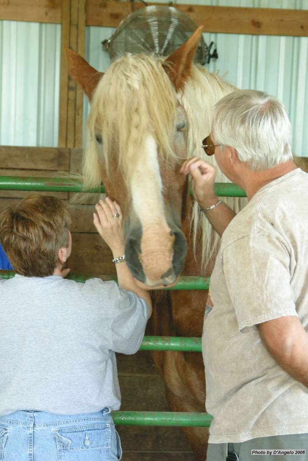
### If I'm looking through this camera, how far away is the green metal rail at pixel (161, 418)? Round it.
283 centimetres

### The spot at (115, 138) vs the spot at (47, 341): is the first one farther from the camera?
Yes

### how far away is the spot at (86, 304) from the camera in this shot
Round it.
249 centimetres

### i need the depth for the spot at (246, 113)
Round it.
234 centimetres

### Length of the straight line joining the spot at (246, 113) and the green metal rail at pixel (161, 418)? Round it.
123 centimetres

